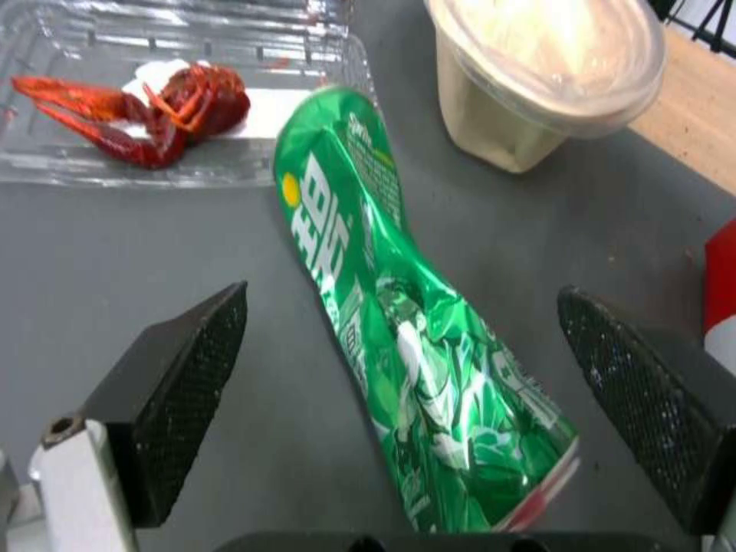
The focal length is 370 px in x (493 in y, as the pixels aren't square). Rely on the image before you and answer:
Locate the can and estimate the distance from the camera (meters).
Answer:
(383, 307), 0.139 meters

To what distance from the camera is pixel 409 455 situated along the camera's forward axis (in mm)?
132

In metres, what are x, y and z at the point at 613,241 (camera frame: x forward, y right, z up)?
(0.248, 0.165, 0.018)

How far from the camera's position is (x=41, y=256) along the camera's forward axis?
0.554 feet

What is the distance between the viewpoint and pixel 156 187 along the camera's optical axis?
19.9cm

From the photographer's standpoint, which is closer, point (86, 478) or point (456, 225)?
point (86, 478)

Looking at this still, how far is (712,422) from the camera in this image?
0.068m

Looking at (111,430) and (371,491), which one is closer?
(111,430)

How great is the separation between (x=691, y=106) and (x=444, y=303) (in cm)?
39.1

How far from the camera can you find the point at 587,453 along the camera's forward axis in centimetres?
17.5

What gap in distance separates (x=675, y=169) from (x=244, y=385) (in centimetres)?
35.1

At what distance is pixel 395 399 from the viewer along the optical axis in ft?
0.448

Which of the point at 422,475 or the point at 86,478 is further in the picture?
the point at 422,475

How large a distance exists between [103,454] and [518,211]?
23.9 centimetres

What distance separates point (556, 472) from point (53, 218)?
228mm

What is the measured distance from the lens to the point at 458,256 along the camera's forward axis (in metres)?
0.218

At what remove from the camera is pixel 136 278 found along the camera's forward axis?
174 mm

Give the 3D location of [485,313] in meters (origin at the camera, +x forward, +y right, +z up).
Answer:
(0.203, 0.064, -0.016)
